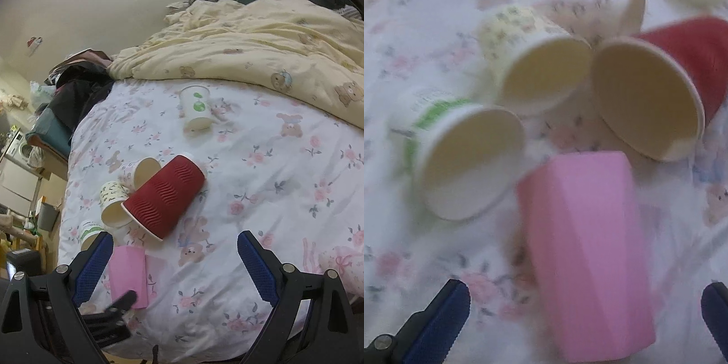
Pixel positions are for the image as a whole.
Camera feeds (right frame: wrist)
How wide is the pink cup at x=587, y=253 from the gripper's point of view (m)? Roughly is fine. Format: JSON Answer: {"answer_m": 0.06}
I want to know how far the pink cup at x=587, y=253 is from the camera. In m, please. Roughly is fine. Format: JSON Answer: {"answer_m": 0.12}
